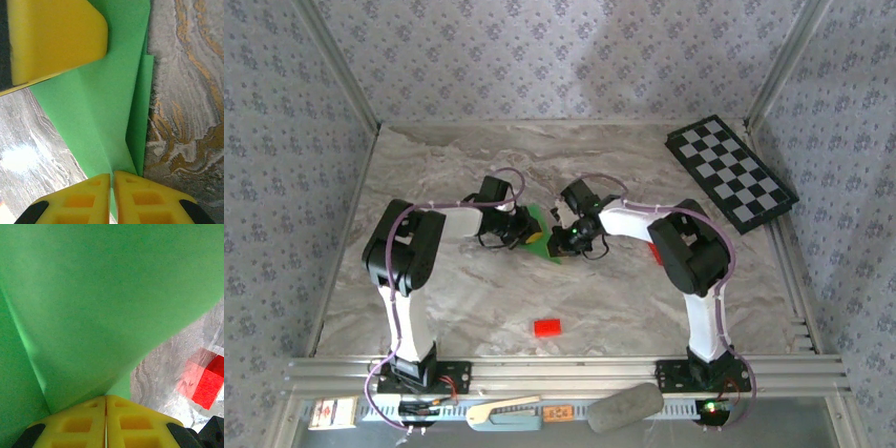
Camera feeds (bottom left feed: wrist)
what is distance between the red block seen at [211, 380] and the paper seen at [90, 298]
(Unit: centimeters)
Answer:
31.8cm
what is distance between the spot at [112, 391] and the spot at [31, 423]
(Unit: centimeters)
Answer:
4.6cm
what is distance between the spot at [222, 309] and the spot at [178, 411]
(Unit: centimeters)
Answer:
17.3cm
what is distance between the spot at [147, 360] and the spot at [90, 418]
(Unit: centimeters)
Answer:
6.0cm
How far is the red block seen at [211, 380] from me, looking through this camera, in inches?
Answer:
12.3in
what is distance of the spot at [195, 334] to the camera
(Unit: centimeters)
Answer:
17.7cm
